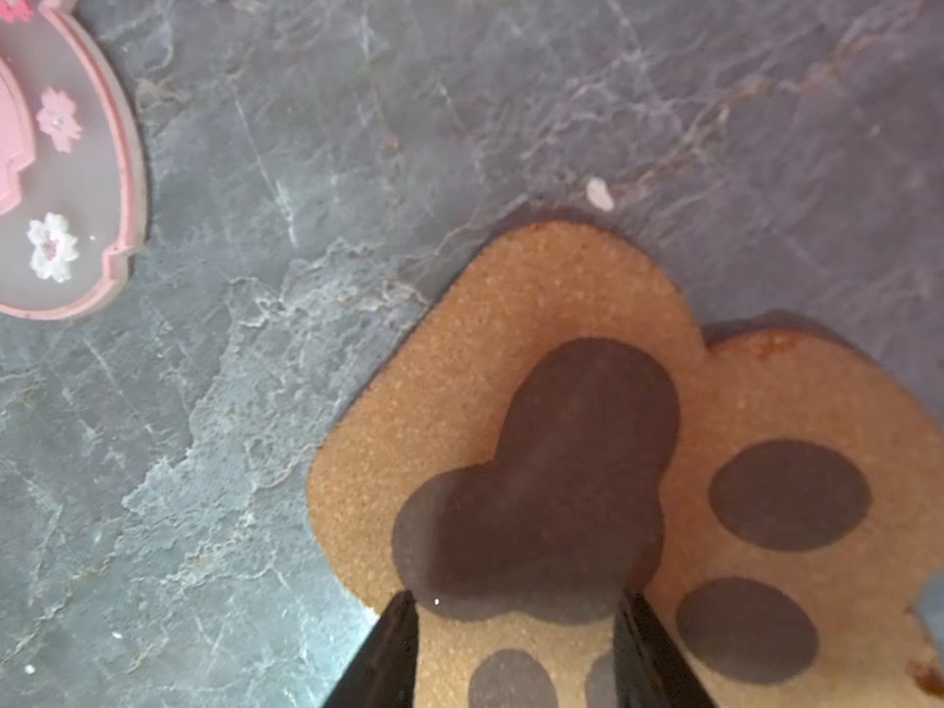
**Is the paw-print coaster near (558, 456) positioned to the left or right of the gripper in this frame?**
right

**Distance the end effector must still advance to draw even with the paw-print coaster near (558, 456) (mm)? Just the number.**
13

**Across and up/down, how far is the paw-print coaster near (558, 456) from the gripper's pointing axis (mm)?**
right 11; up 27

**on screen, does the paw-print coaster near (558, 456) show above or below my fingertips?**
above

